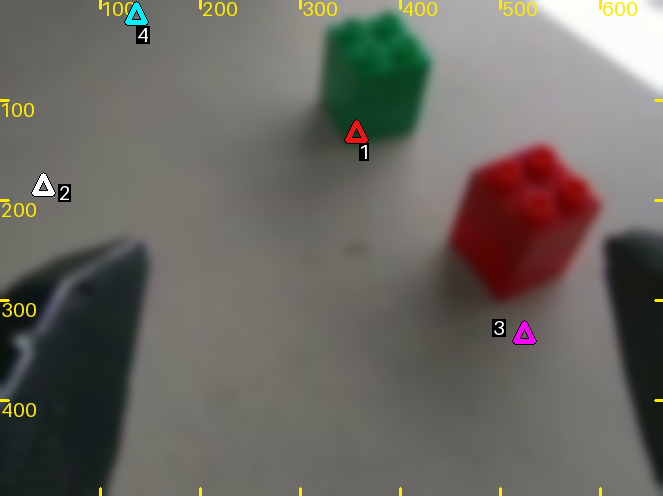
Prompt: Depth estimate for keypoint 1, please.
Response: 0.270m

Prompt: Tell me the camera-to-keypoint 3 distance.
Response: 0.231m

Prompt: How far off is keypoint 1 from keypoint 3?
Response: 0.098m

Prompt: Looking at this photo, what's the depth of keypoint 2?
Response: 0.247m

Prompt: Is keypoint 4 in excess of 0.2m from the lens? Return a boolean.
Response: true

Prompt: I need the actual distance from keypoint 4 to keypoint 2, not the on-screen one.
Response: 0.108m

